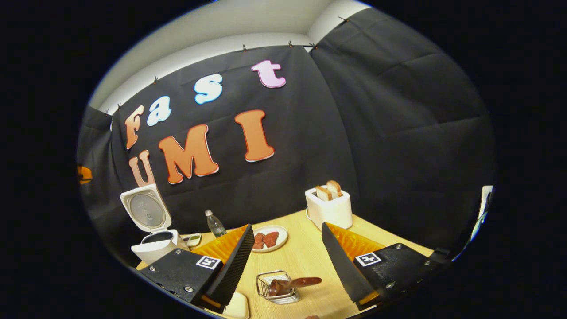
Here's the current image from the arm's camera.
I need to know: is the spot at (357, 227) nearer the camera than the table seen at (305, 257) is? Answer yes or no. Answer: No
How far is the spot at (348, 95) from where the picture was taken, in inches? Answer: 28.0 in
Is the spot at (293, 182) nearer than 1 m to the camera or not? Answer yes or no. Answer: Yes
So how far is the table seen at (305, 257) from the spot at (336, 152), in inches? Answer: 26.0 in
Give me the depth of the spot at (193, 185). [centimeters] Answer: 65.9 cm
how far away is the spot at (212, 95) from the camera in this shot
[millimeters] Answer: 671 mm
